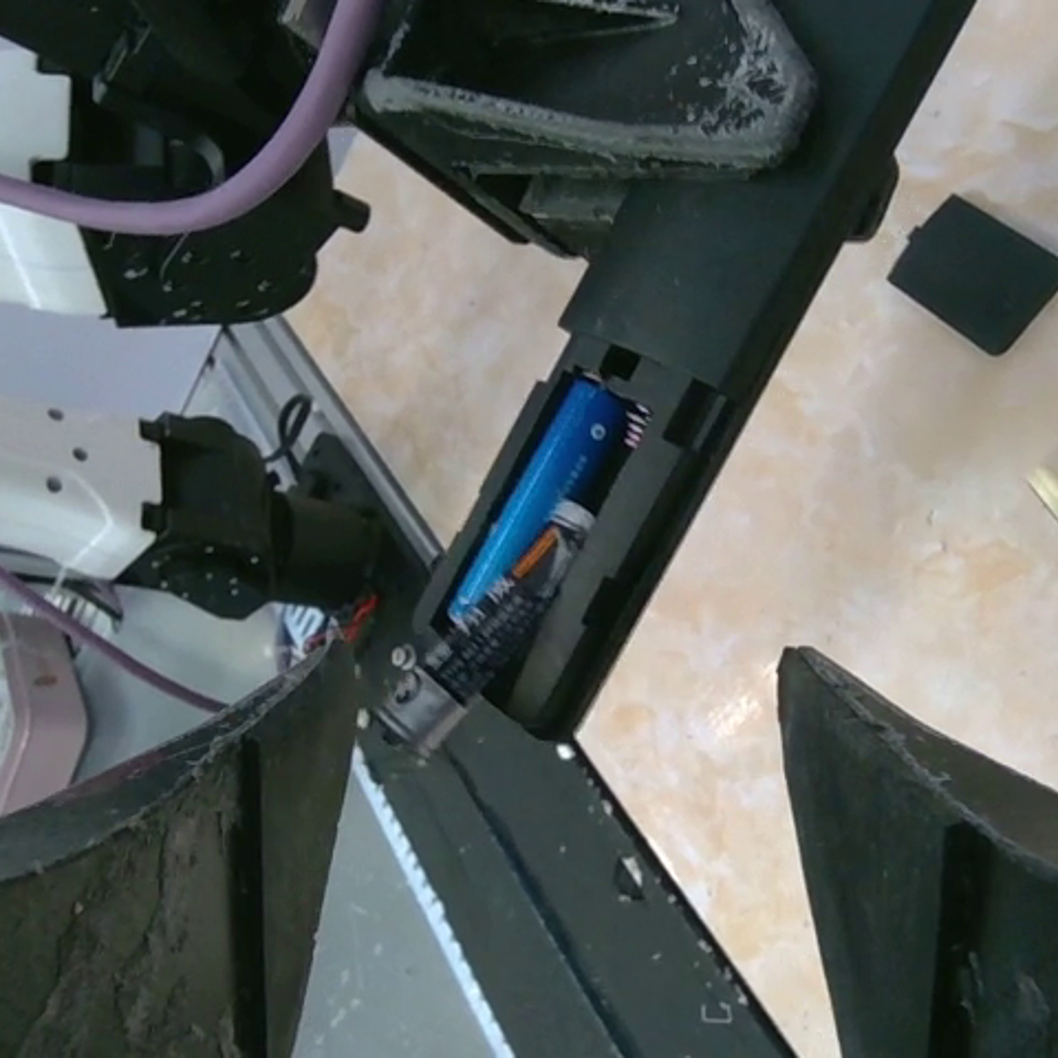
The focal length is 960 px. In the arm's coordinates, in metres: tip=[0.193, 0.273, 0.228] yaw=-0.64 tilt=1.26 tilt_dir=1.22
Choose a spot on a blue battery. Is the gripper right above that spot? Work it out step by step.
Blue battery: pixel (587, 428)
Spot straight below the gripper: (565, 666)
Error right in the image ≈ 0.013 m
Error up in the image ≈ 0.032 m
Image right, in the arm's axes = (cos(yaw), sin(yaw)) = (cos(-0.64), sin(-0.64)) = (0.802, -0.597)
Image up, in the arm's axes = (-sin(yaw), cos(yaw)) = (0.597, 0.802)
Move = error right * image right + error up * image up = 0.013 * (0.802, -0.597) + 0.032 * (0.597, 0.802) = (0.030, 0.018) m
Target = tip + move = (0.193, 0.273) + (0.030, 0.018) = (0.223, 0.291) m
Distance to move = sqrt(0.030^2 + 0.018^2) = 0.035 m
Lined up (within 0.02 m)? 0.035 >= 0.02, so no
